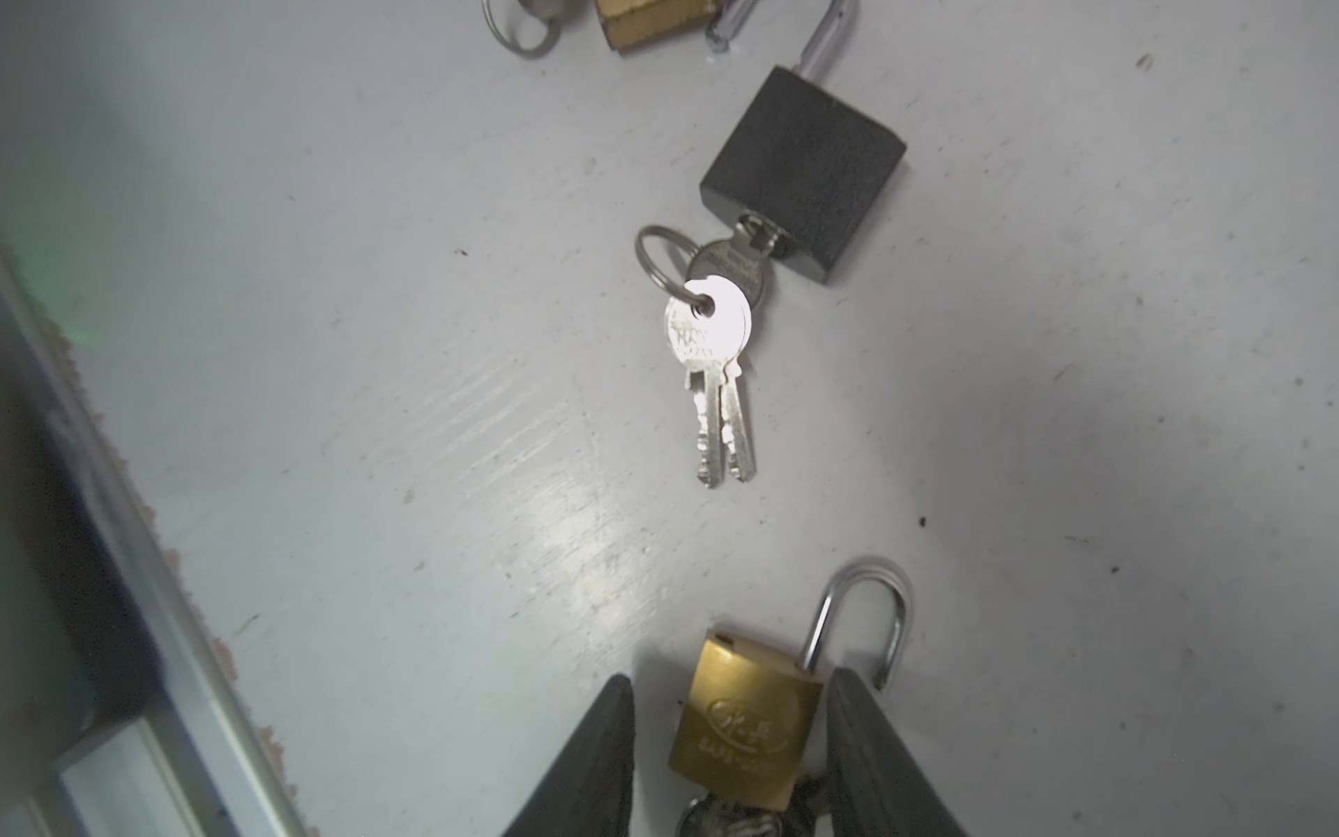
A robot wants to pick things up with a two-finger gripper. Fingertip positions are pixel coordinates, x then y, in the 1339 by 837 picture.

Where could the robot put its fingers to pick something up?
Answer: [[587, 276], [953, 158]]

